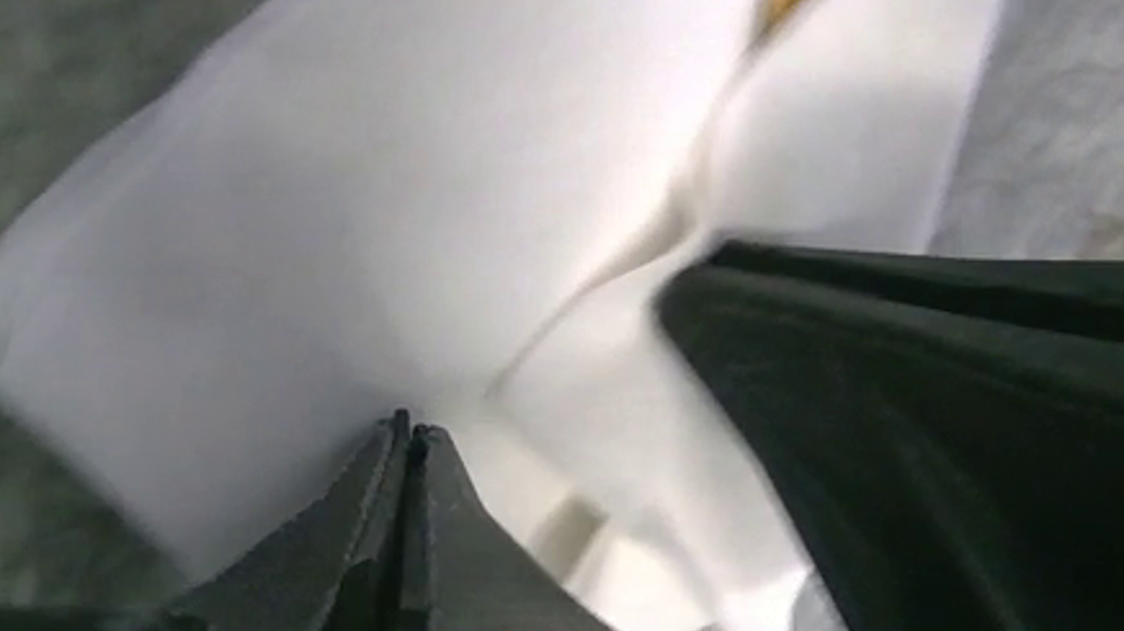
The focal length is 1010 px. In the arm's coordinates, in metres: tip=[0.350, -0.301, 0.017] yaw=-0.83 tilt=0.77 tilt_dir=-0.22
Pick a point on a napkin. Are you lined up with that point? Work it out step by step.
Napkin: at (421, 194)
Where the gripper would land, going straight down: (391, 428)
Error right in the picture ~ 0.004 m
Error up in the picture ~ 0.037 m
Picture right, in the arm's axes = (cos(yaw), sin(yaw)) = (cos(-0.83), sin(-0.83)) = (0.675, -0.738)
Picture up, in the arm's axes = (-sin(yaw), cos(yaw)) = (0.738, 0.675)
Move = error right * picture right + error up * picture up = 0.004 * (0.675, -0.738) + 0.037 * (0.738, 0.675) = (0.030, 0.022) m
Target = tip + move = (0.350, -0.301) + (0.030, 0.022) = (0.380, -0.279) m
Length of the move = sqrt(0.030**2 + 0.022**2) = 0.037 m
Lined up (within 0.02 m)? 0.037 >= 0.02, so no
